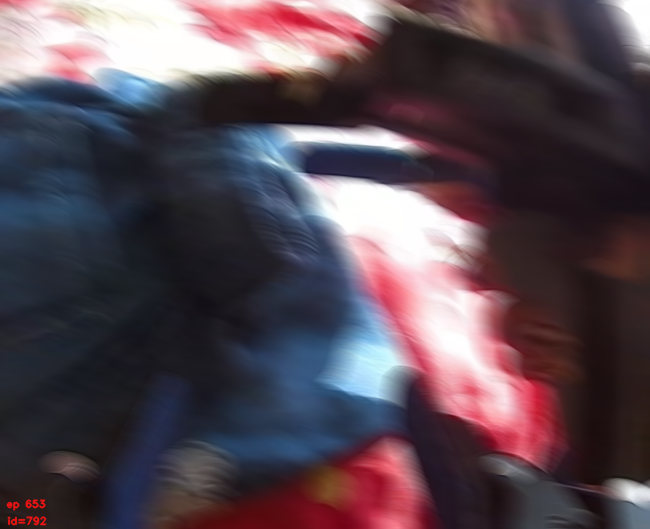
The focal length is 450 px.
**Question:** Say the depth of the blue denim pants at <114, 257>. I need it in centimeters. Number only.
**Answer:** 14.0

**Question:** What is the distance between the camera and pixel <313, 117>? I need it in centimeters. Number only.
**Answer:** 11.4

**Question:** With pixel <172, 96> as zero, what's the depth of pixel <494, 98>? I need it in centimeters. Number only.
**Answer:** -8.4

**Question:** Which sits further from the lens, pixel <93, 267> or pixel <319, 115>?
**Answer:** pixel <93, 267>

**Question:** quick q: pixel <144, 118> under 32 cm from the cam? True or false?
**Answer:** True.

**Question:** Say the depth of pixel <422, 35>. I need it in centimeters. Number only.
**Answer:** 8.4

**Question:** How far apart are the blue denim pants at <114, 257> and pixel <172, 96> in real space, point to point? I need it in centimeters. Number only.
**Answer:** 8.0

